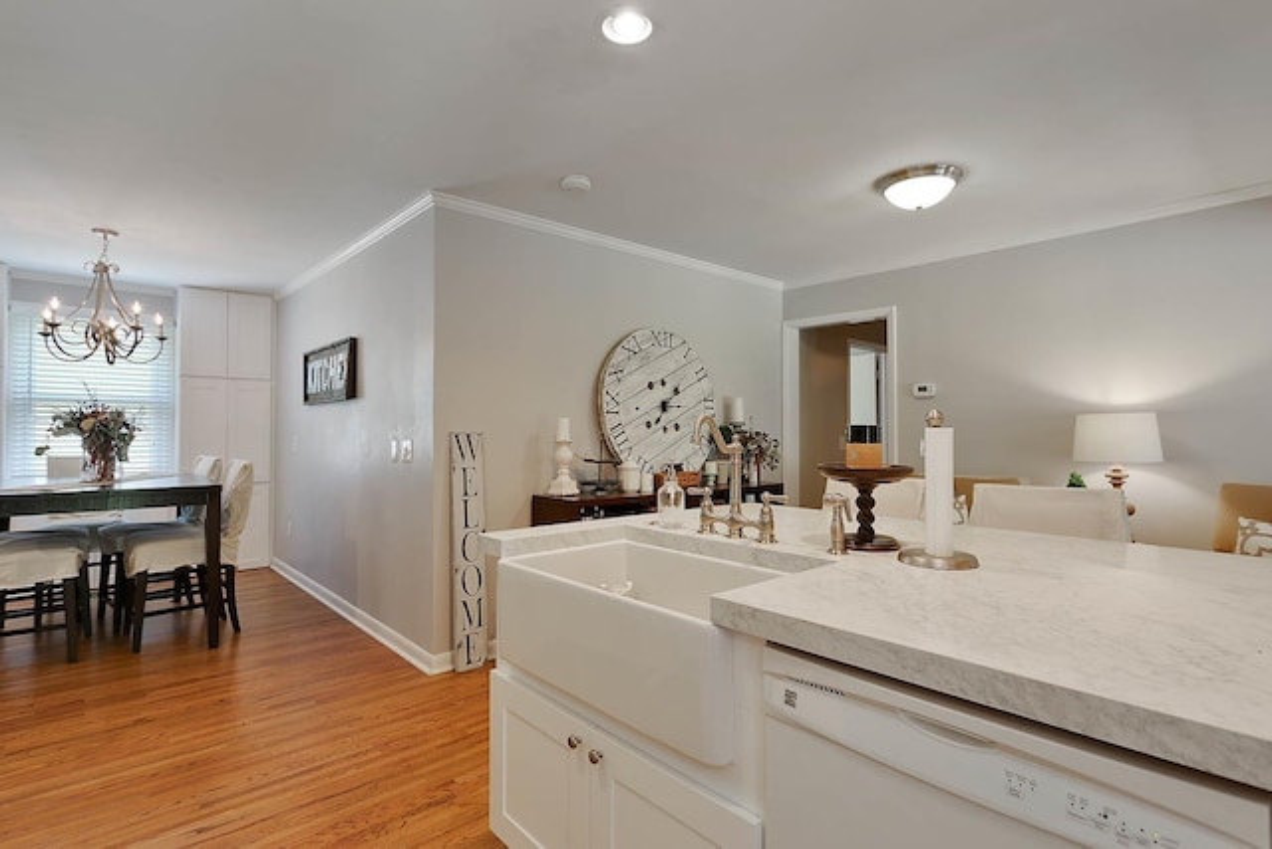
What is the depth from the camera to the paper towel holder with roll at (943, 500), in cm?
131.8
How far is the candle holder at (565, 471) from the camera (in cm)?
354.1
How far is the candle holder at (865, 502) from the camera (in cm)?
147.9
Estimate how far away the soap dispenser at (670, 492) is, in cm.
201.0
